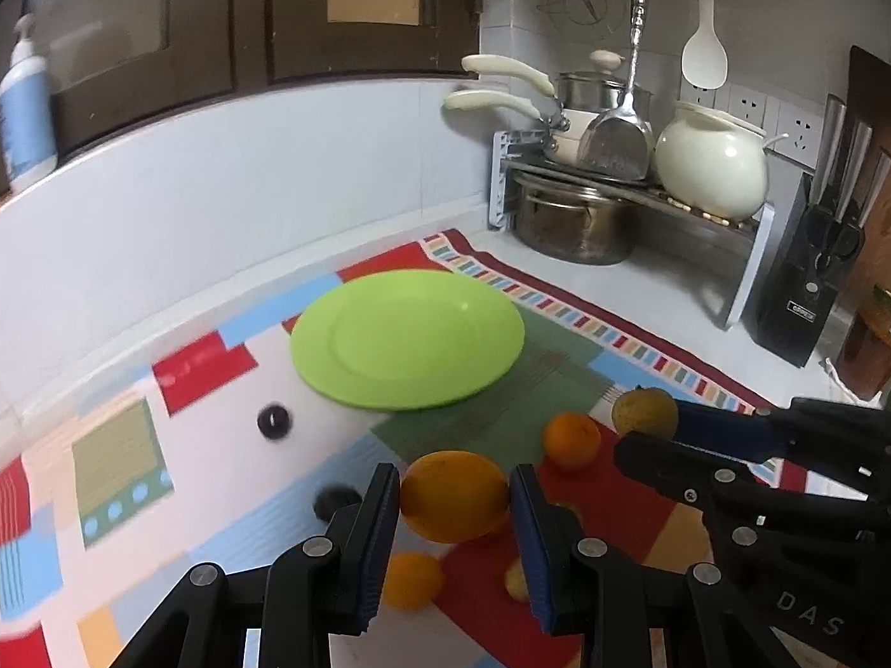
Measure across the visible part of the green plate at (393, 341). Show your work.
Physical size ≈ 21.6 cm
Opposite edges: (290, 340), (523, 340)
Apparent size = 523 - 290 = 233 px
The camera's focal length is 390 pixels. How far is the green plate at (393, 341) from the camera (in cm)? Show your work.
Distance = focal length × physical size / apparent size = 390 × 21.6 / 233 = 36.2 cm
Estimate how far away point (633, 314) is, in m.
0.426
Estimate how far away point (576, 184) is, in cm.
45.2
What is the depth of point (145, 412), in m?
0.291
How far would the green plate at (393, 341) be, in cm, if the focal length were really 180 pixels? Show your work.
Distance = focal length × physical size / apparent size = 180 × 21.6 / 233 = 16.7 cm
